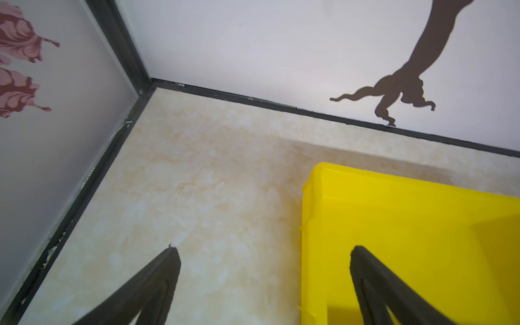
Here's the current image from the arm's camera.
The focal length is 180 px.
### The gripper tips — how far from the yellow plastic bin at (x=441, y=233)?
roughly 16.3in

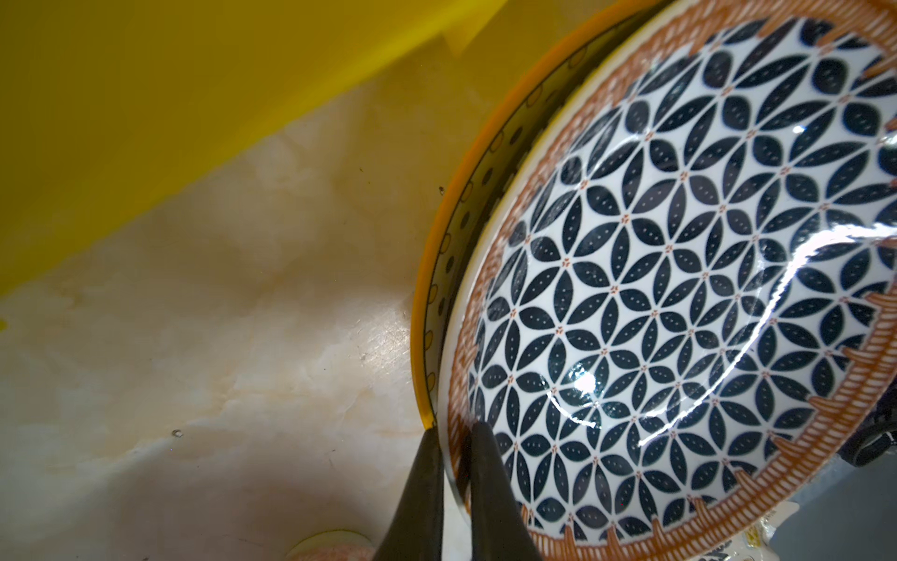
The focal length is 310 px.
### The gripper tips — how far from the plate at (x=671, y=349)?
roughly 4.6in

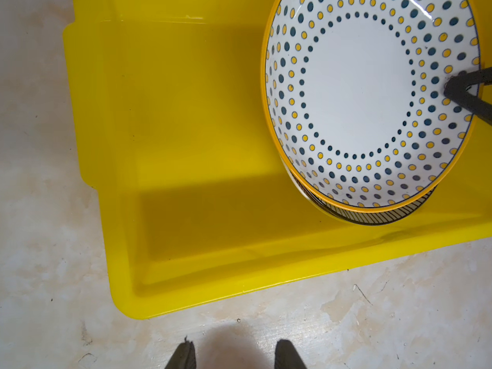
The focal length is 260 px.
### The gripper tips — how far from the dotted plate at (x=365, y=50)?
roughly 11.0in

